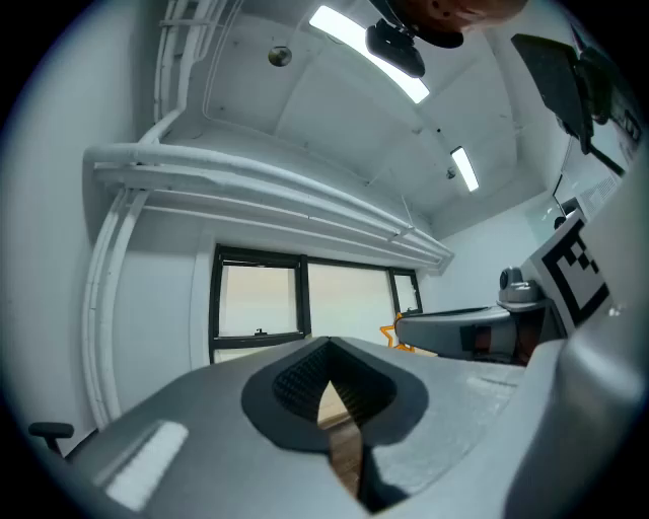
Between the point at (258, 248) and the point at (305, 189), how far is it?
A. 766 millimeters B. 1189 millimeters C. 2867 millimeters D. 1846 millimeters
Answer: A. 766 millimeters
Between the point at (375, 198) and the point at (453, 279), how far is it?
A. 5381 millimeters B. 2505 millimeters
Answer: B. 2505 millimeters
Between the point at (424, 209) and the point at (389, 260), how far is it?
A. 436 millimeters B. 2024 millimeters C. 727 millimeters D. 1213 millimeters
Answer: B. 2024 millimeters
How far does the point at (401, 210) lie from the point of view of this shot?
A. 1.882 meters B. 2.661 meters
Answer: B. 2.661 meters
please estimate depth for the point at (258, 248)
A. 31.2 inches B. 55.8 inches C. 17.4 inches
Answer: B. 55.8 inches
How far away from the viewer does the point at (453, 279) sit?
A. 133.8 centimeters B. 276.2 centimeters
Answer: B. 276.2 centimeters
